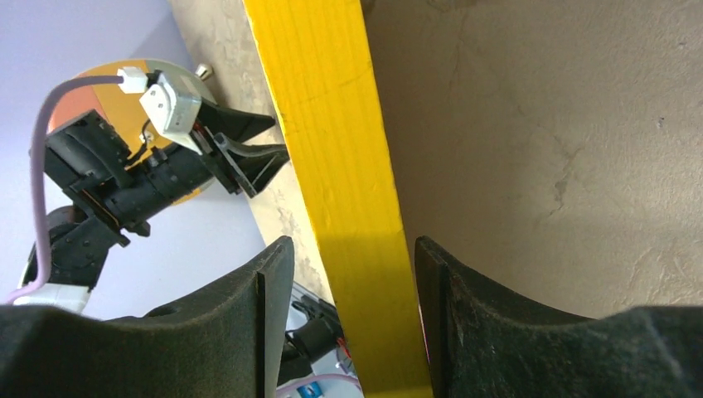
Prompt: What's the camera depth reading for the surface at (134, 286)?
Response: around 70.3 cm

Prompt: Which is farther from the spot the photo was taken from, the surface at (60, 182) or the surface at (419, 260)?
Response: the surface at (60, 182)

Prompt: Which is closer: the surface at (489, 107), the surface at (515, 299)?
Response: the surface at (515, 299)

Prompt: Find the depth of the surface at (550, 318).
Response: around 6.5 cm

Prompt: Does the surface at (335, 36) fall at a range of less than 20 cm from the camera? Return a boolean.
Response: true

